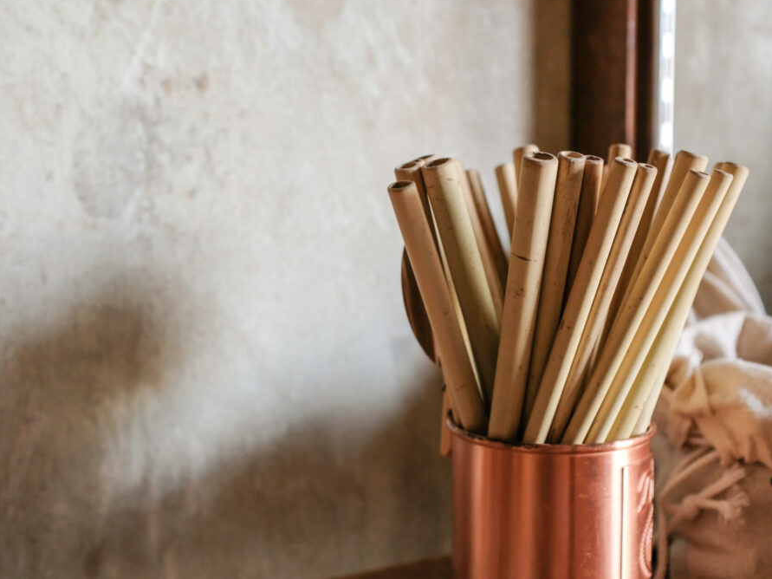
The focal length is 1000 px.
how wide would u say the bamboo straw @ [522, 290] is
1.3 centimeters
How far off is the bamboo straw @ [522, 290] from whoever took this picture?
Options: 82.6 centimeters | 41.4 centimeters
41.4 centimeters
